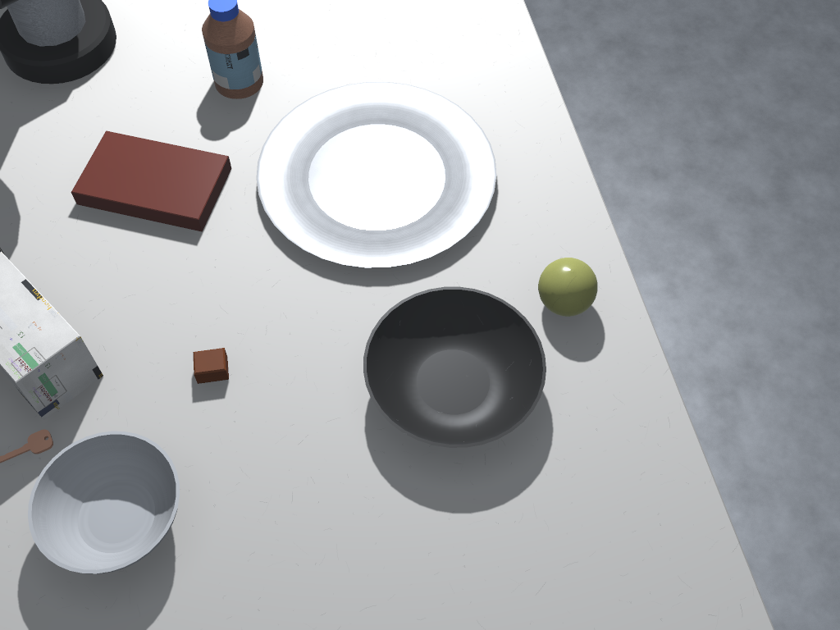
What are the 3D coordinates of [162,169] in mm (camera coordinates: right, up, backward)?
(-270, 152, -1007)

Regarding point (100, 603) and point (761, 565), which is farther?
point (761, 565)

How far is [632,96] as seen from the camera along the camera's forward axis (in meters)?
1.951

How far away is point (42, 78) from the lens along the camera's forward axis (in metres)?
1.087

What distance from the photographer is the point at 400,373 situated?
2.952ft

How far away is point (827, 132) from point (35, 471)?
1633 mm

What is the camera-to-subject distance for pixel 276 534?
82.6 centimetres

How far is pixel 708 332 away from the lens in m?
1.662

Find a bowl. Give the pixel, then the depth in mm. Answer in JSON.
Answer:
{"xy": [103, 502], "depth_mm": 835}

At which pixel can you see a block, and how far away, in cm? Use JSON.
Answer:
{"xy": [211, 365], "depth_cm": 88.8}

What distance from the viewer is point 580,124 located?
191.1 centimetres

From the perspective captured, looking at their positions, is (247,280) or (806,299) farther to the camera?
(806,299)

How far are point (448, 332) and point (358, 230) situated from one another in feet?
0.500

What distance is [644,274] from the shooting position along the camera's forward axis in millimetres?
1724

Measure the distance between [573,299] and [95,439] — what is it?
0.446 meters

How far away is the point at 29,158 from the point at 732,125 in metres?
1.373

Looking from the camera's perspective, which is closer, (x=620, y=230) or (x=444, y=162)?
(x=444, y=162)

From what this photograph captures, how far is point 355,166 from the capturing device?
103.4 cm

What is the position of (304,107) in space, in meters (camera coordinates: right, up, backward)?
(-0.127, 0.229, -1.064)
